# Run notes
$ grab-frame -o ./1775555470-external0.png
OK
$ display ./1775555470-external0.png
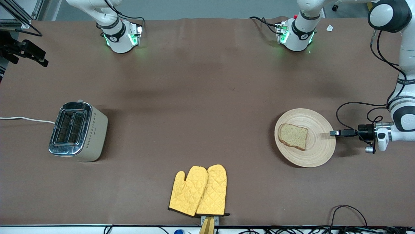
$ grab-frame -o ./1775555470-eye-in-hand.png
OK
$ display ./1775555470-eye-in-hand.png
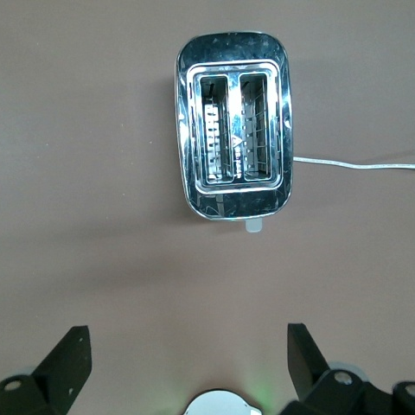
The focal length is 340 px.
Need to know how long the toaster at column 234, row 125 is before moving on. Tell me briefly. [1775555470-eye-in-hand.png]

I make the toaster at column 234, row 125 about 24.3 centimeters.

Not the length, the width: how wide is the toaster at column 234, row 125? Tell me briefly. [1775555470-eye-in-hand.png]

I'd say 15.1 centimeters.

